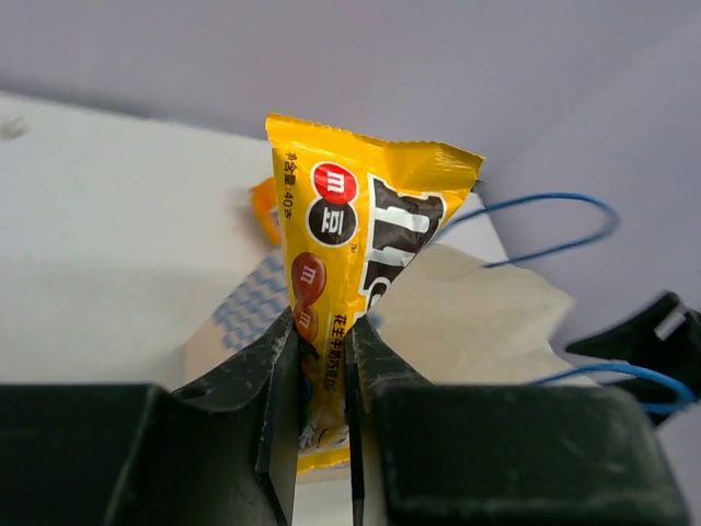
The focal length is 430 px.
| point column 175, row 295 camera range (m) | 0.487 |
| point column 486, row 76 camera depth (m) | 0.702 |
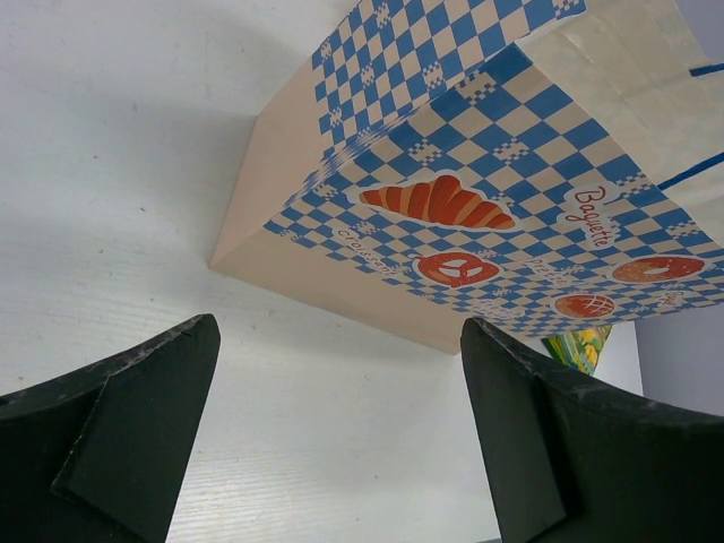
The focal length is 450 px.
| point column 636, row 82 camera range (m) | 0.283 |
| point column 655, row 307 camera depth (m) | 0.307 |
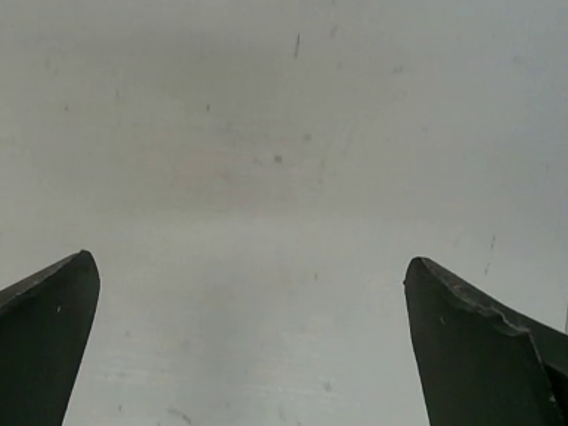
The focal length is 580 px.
| point column 217, row 102 camera range (m) | 0.343 |
| point column 511, row 205 camera depth (m) | 0.362 |
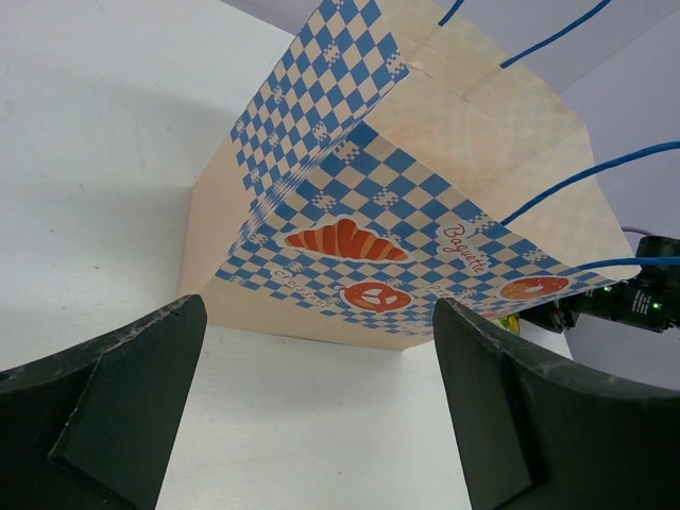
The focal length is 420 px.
| point column 394, row 217 camera range (m) | 0.248 |
| point column 559, row 471 camera depth (m) | 0.069 |
